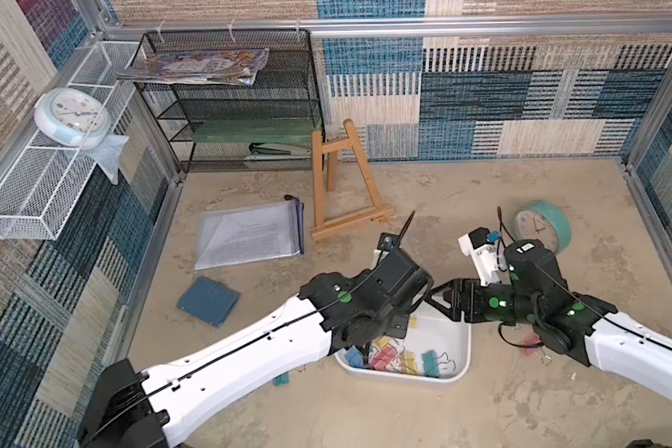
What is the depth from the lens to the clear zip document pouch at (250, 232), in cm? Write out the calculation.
Edge pixels: (197, 241), (303, 224)
Real size: about 24.3 cm
Size in pixels = sqrt((303 - 197)^2 + (241 - 224)^2) = 107 px
Focal length: about 480 px
Distance from the camera = focal length * real size / size in pixels = 480 * 24.3 / 107 = 109.0 cm
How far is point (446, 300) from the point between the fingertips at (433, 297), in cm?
3.0
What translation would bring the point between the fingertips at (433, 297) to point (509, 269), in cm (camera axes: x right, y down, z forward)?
9.1, -6.7, -14.8
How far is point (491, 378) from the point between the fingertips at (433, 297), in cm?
21.0
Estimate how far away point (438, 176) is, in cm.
120.3
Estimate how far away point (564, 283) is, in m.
0.657
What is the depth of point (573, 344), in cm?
60.9
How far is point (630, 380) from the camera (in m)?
0.558
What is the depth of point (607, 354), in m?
0.569
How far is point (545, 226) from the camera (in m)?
0.978
